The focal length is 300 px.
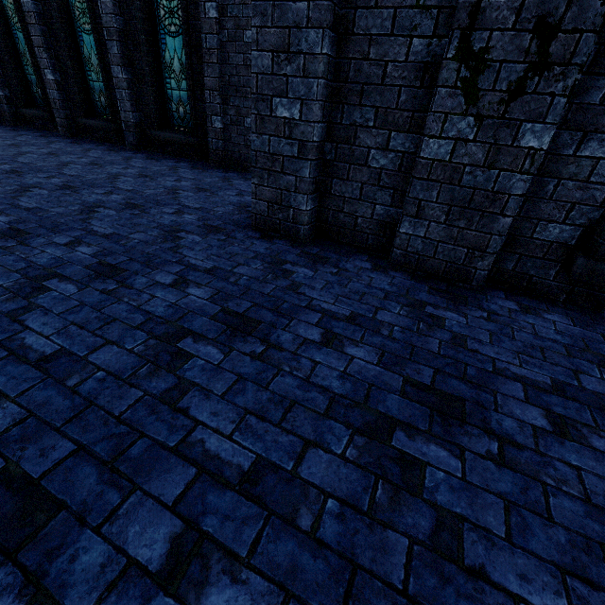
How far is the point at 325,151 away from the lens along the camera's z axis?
3.54 metres

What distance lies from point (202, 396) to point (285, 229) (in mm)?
2647

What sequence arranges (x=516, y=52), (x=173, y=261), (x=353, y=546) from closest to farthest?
(x=353, y=546)
(x=516, y=52)
(x=173, y=261)

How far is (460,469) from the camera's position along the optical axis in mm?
1527

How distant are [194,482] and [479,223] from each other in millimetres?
3136

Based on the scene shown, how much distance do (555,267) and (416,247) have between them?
1.36m

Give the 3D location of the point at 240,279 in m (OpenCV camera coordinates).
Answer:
(-0.60, -0.23, 2.95)

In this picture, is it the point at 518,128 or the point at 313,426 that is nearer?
the point at 313,426

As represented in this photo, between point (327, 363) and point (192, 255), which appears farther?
point (192, 255)

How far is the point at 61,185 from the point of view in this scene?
5031 millimetres

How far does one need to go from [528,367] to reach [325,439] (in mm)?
1703

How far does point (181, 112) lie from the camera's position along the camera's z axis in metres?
8.01

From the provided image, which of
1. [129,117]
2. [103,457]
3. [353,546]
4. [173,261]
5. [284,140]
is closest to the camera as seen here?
[353,546]

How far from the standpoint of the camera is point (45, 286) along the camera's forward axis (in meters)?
2.53

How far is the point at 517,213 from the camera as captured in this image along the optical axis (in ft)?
9.85

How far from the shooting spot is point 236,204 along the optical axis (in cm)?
506

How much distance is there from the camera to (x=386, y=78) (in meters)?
2.98

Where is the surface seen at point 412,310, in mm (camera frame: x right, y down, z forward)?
(1005, 73, 2762)

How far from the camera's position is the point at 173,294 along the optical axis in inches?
103

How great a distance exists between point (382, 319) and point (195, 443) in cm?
172

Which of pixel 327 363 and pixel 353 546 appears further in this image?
pixel 327 363

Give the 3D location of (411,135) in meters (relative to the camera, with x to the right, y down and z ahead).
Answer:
(1.12, -1.71, 3.10)

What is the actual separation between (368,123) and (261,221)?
1.70 m
